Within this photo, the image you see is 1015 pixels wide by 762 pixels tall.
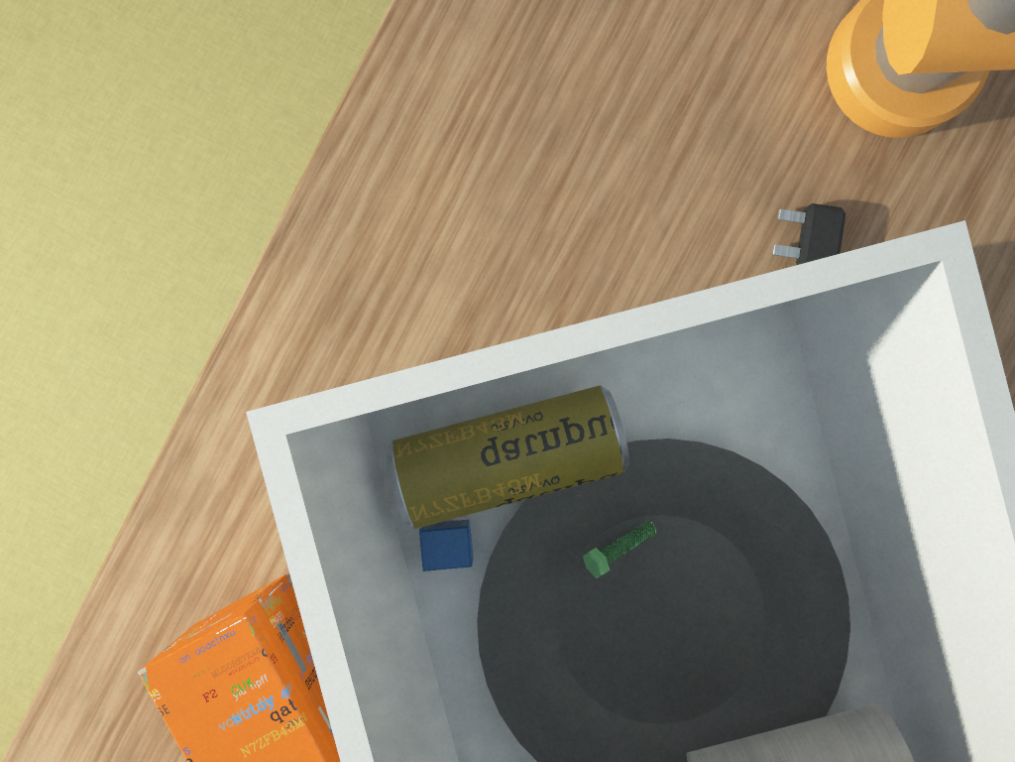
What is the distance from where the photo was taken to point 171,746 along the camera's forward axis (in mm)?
616

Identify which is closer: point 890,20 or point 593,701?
point 890,20

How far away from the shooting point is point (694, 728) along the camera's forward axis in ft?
1.992

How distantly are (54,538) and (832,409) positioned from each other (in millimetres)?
1363

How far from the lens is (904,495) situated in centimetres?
50.0

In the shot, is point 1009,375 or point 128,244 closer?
point 1009,375

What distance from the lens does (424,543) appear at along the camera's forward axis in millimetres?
584

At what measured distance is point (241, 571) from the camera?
0.614 metres

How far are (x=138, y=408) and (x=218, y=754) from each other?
1.134 metres

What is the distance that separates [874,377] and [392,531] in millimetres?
290

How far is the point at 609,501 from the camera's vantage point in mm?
601

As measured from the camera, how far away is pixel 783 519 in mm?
597

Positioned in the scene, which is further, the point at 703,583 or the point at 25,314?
the point at 25,314

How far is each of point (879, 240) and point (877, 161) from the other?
5.0 centimetres

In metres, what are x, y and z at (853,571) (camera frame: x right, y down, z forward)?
(0.218, 0.119, 0.612)

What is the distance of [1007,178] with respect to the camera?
611 mm

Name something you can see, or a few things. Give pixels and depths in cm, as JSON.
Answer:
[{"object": "charger", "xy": [814, 232], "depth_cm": 59.5}, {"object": "can", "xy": [507, 456], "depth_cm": 54.3}]

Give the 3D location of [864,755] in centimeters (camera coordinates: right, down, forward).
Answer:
(19.5, 20.4, 53.0)
